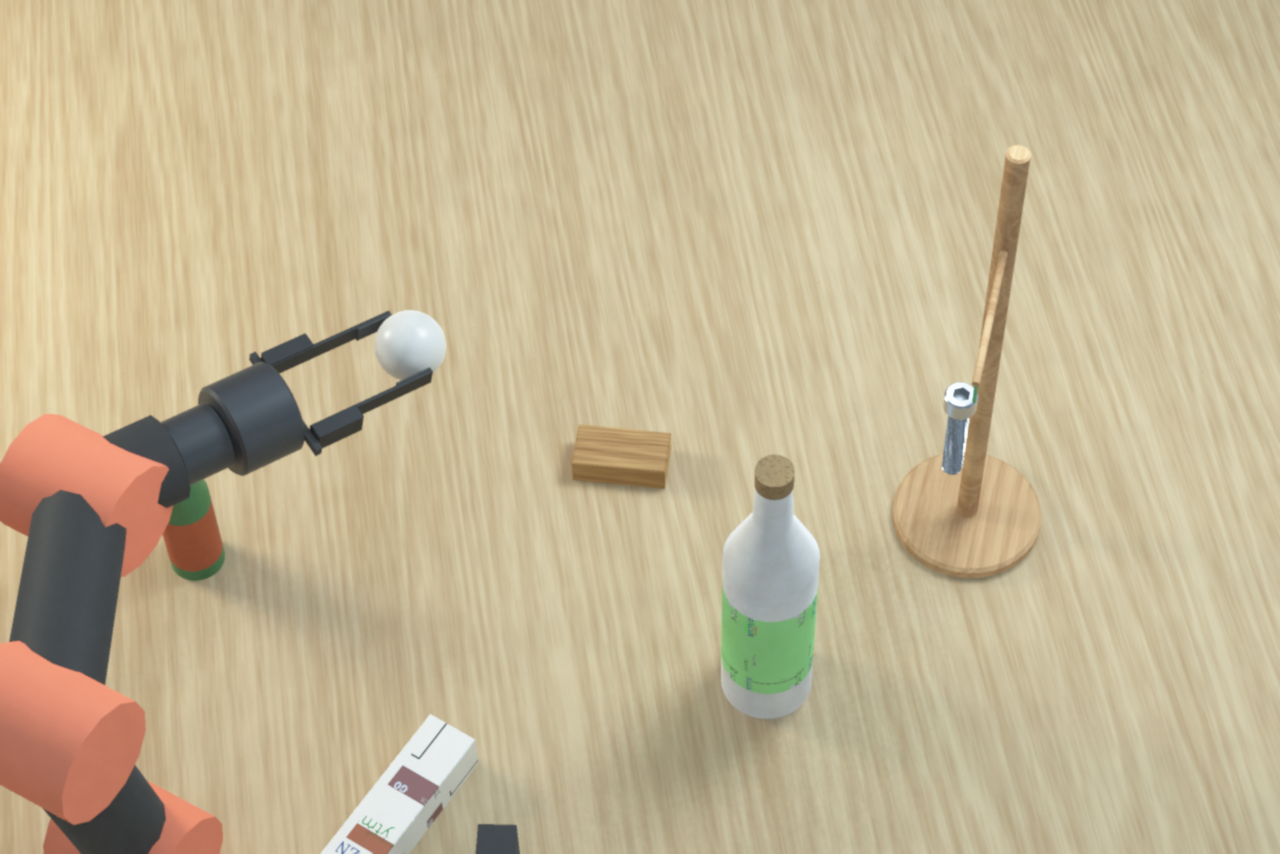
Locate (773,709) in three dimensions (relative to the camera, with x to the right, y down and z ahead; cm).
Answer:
(11.0, 23.3, 219.0)

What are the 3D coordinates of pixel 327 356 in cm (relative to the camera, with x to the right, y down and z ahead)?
(-28.7, -6.5, 243.7)

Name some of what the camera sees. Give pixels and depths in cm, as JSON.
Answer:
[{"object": "bolt", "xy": [956, 425], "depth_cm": 199.3}, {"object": "ball", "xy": [409, 344], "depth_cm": 208.1}]

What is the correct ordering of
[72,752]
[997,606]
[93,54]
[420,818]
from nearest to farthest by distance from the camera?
[72,752]
[420,818]
[997,606]
[93,54]

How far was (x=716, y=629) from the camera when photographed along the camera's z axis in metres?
2.254

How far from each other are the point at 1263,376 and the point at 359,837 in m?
0.922

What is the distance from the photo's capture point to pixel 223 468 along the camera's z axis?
6.646 ft

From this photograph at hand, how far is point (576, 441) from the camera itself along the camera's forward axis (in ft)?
7.680

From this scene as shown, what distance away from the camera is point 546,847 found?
2134 millimetres

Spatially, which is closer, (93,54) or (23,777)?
(23,777)

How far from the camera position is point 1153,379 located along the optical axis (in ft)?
7.889

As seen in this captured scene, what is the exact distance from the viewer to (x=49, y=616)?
6.072 ft

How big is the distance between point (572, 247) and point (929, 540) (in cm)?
46.8

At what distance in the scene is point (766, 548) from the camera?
2.030 metres

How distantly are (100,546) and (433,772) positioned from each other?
366mm

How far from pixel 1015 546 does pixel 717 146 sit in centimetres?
54.1

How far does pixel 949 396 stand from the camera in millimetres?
1973

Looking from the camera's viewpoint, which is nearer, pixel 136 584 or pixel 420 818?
pixel 420 818
